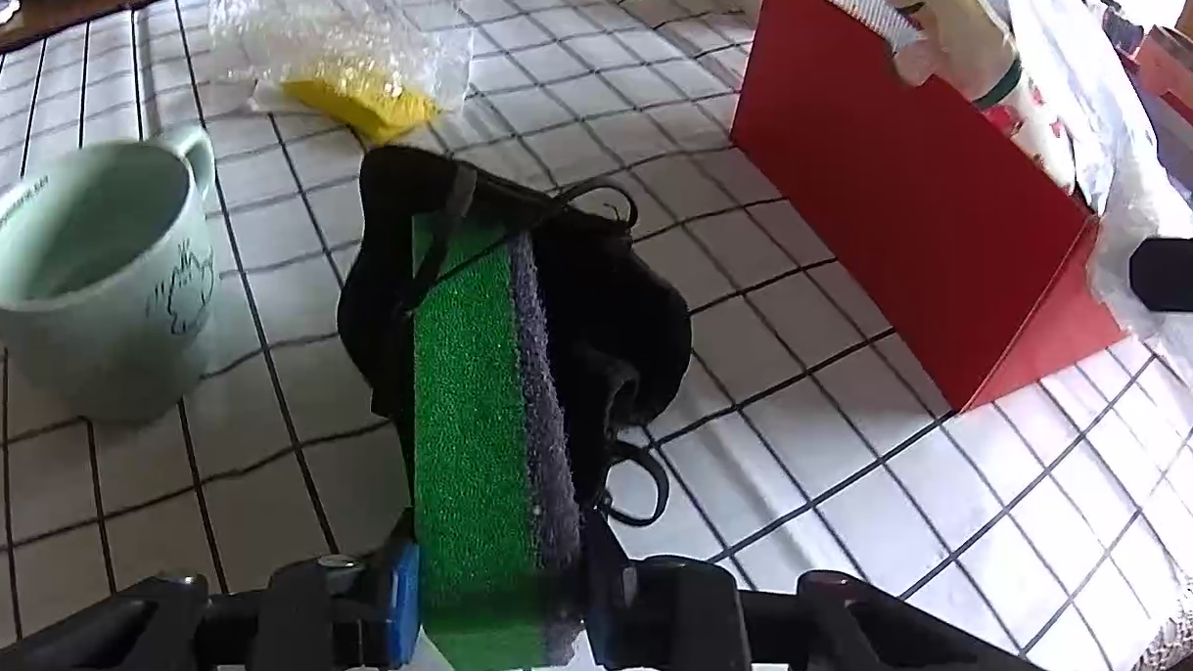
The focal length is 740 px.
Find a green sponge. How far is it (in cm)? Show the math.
Position in the image: (489, 483)
Endpoints: (414, 451), (563, 440)
Span in pixels = √((563 - 414)² + (451 - 440)²) = 149 px
Physical span ≈ 3.1 cm
Depth = focal length × physical span / span in pixels = 740 × 3.1 / 149 = 15.4 cm
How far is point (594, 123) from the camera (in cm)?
38.7
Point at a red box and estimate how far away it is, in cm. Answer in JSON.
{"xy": [957, 236], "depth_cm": 24.7}
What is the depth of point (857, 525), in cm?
23.4
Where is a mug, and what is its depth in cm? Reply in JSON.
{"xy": [55, 253], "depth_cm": 24.9}
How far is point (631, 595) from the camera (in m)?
0.10
